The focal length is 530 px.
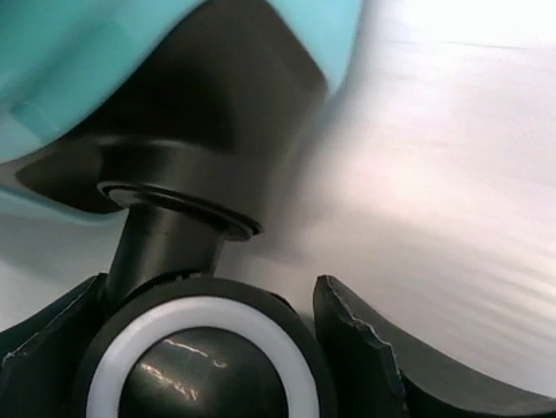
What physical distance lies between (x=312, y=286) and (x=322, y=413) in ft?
0.206

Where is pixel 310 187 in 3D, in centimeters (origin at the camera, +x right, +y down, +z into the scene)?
(1.0, -0.6, 16.1)

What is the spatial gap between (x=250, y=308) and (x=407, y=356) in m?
0.029

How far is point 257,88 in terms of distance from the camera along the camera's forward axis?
4.34 inches

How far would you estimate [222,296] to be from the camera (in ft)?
0.311

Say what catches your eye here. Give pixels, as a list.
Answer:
- teal shell [144, 8]
- white ring [204, 405]

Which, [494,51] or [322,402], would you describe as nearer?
[322,402]

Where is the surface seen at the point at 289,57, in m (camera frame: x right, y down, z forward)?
(0.002, -0.033, 0.115)

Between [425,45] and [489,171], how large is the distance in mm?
43

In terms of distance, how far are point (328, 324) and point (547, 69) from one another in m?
0.085

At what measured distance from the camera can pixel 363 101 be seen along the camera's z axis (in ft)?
0.526

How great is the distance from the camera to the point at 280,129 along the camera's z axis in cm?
11.9

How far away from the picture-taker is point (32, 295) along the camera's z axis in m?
0.208

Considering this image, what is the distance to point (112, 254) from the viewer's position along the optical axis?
192 millimetres

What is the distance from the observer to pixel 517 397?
73 millimetres

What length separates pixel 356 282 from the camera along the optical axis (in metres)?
0.147

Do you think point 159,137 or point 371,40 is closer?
point 159,137

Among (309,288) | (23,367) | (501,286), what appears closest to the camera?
(23,367)
